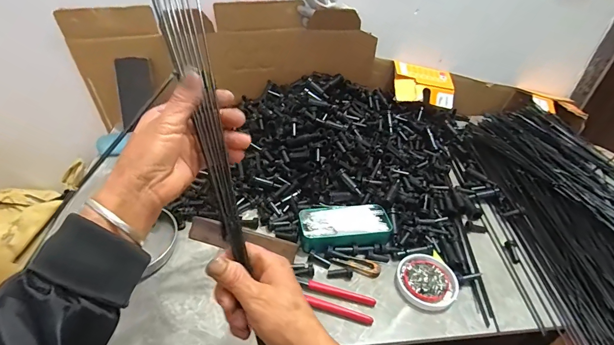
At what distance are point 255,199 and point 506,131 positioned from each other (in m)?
0.662

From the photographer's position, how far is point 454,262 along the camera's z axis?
54.4 cm

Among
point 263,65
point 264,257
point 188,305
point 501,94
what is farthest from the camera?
point 501,94

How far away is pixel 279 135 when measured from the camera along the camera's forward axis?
68.2 cm

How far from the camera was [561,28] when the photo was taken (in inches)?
35.88

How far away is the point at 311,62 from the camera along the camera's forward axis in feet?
2.785

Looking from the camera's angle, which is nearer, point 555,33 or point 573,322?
point 573,322

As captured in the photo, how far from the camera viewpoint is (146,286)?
49.6cm

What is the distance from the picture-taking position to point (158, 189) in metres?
0.299

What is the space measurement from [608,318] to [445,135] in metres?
0.500

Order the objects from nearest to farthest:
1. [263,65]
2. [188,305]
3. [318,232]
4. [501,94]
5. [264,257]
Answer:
1. [264,257]
2. [188,305]
3. [318,232]
4. [263,65]
5. [501,94]

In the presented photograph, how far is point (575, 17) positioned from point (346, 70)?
627mm

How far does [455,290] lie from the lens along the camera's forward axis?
1.689 feet

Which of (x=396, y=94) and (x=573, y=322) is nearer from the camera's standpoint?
(x=573, y=322)

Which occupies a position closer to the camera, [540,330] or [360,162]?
[540,330]

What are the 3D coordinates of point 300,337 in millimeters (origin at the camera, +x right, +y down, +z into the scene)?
(-6, 141, 287)

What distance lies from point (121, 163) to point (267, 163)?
39.5 centimetres

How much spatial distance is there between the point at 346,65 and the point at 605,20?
2.366 feet

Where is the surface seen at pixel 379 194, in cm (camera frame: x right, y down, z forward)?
(13.5, 4.1, 62.6)

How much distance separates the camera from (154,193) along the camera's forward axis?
0.980 ft

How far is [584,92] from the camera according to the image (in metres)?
1.049

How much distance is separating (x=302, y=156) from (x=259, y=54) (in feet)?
1.041

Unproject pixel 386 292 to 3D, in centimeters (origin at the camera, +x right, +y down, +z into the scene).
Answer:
(12.3, 18.5, 52.1)
